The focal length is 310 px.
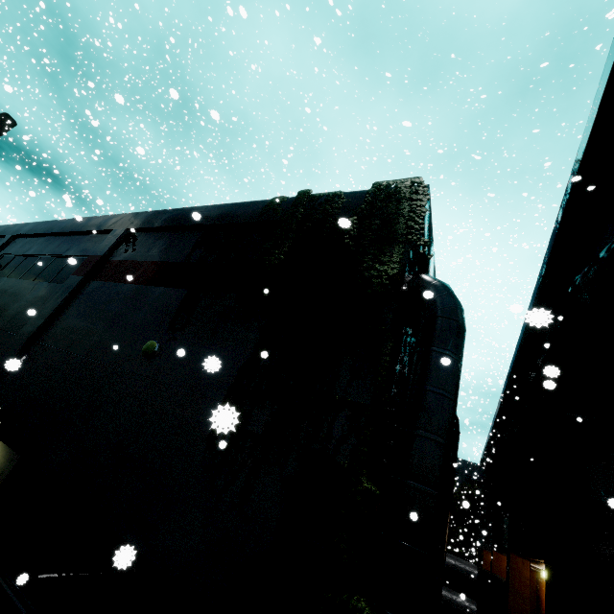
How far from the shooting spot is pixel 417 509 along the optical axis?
4797mm

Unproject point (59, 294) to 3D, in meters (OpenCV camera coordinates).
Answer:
(-8.76, -0.46, 10.84)

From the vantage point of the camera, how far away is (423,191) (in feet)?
23.1

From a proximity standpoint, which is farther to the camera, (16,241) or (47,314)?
(16,241)

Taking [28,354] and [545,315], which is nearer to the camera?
[545,315]

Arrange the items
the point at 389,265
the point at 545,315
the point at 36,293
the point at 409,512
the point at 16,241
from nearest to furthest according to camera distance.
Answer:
the point at 545,315 → the point at 409,512 → the point at 389,265 → the point at 36,293 → the point at 16,241

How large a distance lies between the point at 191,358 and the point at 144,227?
7.12 metres

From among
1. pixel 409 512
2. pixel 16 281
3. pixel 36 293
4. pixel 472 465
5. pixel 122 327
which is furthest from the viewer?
pixel 472 465

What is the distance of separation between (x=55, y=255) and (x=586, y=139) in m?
20.3

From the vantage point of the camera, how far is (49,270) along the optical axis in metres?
13.4

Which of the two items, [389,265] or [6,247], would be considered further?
[6,247]

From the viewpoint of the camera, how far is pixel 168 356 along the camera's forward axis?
727cm

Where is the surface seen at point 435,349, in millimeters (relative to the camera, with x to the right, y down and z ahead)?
(2563, 854, 6145)

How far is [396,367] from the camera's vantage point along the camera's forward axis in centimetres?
713

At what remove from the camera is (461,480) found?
5191 cm

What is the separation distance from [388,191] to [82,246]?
511 inches

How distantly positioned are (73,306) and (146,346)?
198 inches

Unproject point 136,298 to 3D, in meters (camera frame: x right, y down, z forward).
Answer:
(-5.13, -0.25, 9.24)

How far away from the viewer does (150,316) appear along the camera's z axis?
8.48 meters

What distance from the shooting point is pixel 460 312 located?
6641 mm

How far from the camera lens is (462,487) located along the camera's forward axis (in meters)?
48.1

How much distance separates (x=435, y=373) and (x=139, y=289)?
28.4ft

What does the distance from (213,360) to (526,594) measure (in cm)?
2348
